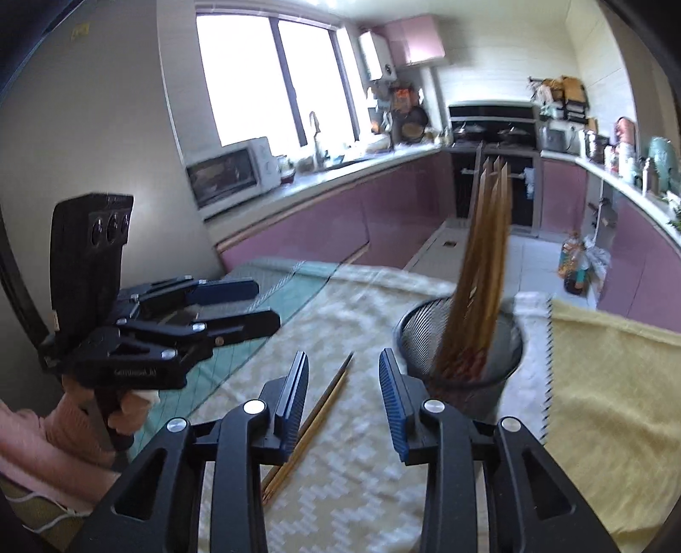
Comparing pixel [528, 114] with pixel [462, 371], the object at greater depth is pixel [528, 114].
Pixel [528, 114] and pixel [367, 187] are 192 cm apart.
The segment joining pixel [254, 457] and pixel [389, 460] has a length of 16 cm.
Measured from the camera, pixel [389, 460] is 18 cm away.
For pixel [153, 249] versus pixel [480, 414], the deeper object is pixel [153, 249].
